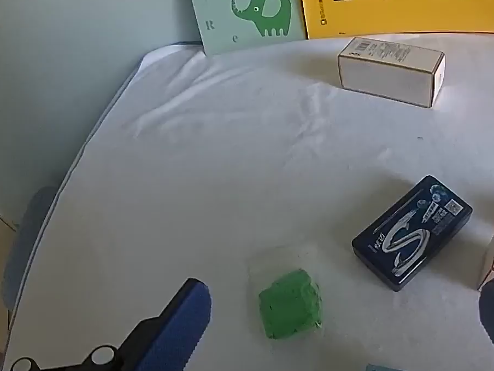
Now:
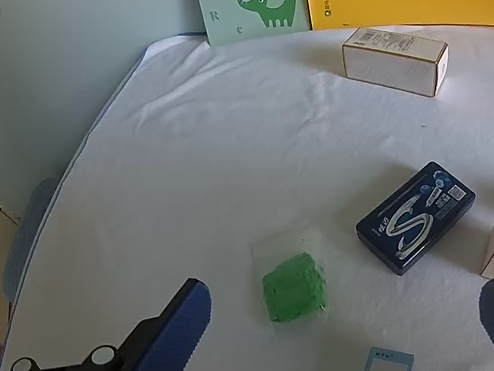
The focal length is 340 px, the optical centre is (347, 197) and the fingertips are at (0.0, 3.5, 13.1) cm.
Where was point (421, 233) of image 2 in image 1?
[417, 249]
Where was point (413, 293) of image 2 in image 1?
[410, 309]
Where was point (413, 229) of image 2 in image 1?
[409, 245]
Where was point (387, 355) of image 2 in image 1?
out of view
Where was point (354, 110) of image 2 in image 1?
[350, 121]
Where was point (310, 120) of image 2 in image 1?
[305, 132]
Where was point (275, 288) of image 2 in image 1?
[271, 305]
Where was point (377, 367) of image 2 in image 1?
out of view
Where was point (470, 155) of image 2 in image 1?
[467, 167]
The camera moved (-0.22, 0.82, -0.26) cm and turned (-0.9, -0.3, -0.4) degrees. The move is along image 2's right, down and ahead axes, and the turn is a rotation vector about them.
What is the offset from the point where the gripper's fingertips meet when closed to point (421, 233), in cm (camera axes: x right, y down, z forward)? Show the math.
Same point in image 1: (417, 249)
Lens distortion: small
With the camera's turn undone = (417, 249) rotated by (0.9, 0.3, 0.4) degrees = (418, 244)
Shift in y = 244 − 233 = 11 px
Pixels from centre = 244 − 197 = 47 px
Depth = (focal length × move down − pixels from centre × move ahead) ÷ shift = (340 × 0.82 − 47 × (-0.26)) ÷ 11 = (278.8 − (-12.22)) ÷ 11 = 291.02 ÷ 11 = 26.5 cm
Right of the camera ≈ 5.9 cm
Down from the camera ≈ 2.9 cm
From the fingertips = (right, down, depth) − fingertips = (5.9, 2.9, 26.5) − (0.0, 3.5, 13.1) = (5.9, -0.6, 13.4) cm
Between the fingers? no
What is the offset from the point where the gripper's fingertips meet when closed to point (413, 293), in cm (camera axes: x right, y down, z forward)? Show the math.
Same point in image 1: (410, 309)
Lens distortion: too large to triangulate
Depth by eye ≈ 24.9 cm
Right of the camera ≈ 5.1 cm
Down from the camera ≈ 7.3 cm
From the fingertips = (right, down, depth) − fingertips = (5.1, 7.3, 24.9) − (0.0, 3.5, 13.1) = (5.1, 3.8, 11.8) cm
Between the fingers? no
